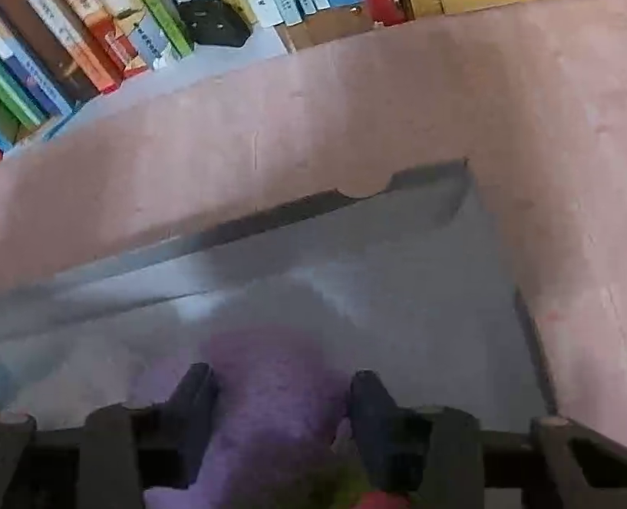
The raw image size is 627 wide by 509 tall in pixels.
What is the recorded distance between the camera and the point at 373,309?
0.20m

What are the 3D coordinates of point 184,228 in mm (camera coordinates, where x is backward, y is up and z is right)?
(-261, 12, -60)

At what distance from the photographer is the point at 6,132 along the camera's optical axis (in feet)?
1.18

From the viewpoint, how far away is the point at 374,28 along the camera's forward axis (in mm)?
300

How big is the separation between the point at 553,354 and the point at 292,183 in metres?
0.13

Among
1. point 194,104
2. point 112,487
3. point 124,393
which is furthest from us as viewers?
point 194,104

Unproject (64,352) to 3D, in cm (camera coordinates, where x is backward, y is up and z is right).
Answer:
(-23.7, -4.4, -11.1)

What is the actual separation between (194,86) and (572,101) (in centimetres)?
20.7

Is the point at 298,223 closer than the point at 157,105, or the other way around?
the point at 298,223

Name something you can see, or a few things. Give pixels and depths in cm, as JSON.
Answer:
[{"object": "grey tray", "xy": [166, 285], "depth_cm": 22.6}, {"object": "purple plush", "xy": [273, 393], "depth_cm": 12.2}]

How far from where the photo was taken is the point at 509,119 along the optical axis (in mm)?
234

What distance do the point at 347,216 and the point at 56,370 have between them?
0.14 meters

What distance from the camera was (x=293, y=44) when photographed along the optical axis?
0.32 m

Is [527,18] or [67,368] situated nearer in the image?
[67,368]

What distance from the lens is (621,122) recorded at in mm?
214

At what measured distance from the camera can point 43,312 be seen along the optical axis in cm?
23.7

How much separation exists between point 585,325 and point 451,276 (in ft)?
0.17

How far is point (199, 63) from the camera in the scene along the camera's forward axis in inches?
13.40
